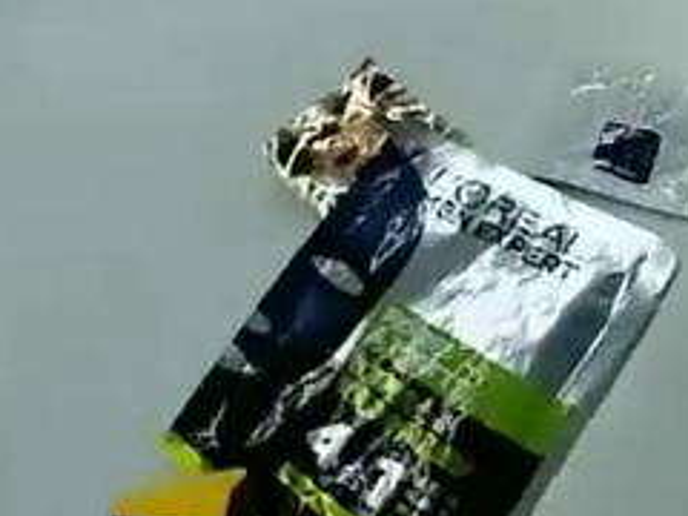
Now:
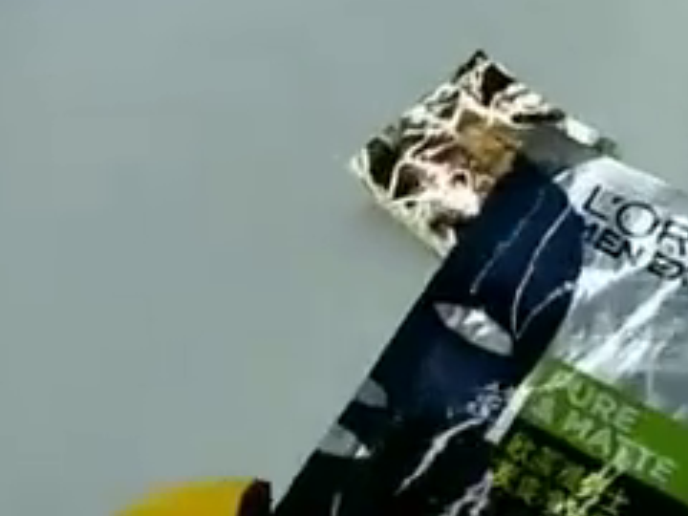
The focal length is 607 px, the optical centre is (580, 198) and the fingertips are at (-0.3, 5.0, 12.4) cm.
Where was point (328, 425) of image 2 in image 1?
[225, 346]
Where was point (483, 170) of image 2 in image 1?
[359, 154]
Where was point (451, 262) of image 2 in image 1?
[326, 223]
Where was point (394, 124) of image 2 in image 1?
[297, 118]
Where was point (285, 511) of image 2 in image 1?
[188, 412]
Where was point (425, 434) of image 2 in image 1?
[297, 357]
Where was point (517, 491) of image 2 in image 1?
[353, 401]
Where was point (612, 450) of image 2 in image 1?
[428, 374]
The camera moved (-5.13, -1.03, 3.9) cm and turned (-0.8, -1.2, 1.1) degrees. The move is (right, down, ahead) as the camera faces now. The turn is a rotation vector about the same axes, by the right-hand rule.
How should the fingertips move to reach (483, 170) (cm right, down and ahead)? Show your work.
Match in image 1: (359, 154)
Lens distortion: too large to triangulate
Estimated depth ≈ 19.1 cm
Right of the camera = (x − centre x) × depth ÷ focal length = (483 − 580) × 19.1 ÷ 607 = -3.1 cm
Down from the camera = (y − centre y) × depth ÷ focal length = (170 − 198) × 19.1 ÷ 607 = -0.9 cm
Offset = (right, down, depth) − fingertips = (-3.1, -0.9, 19.1) − (-0.3, 5.0, 12.4) = (-2.8, -5.9, 6.7) cm
Would the fingertips close on that exact spot? no
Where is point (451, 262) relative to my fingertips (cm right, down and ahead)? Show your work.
Match in image 1: (326, 223)
Lens distortion: too large to triangulate
Estimated depth ≈ 17.5 cm
Right of the camera = (x − centre x) × depth ÷ focal length = (451 − 580) × 17.5 ÷ 607 = -3.7 cm
Down from the camera = (y − centre y) × depth ÷ focal length = (262 − 198) × 17.5 ÷ 607 = 1.8 cm
Offset = (right, down, depth) − fingertips = (-3.7, 1.8, 17.5) − (-0.3, 5.0, 12.4) = (-3.4, -3.2, 5.1) cm
Would the fingertips close on that exact spot? no
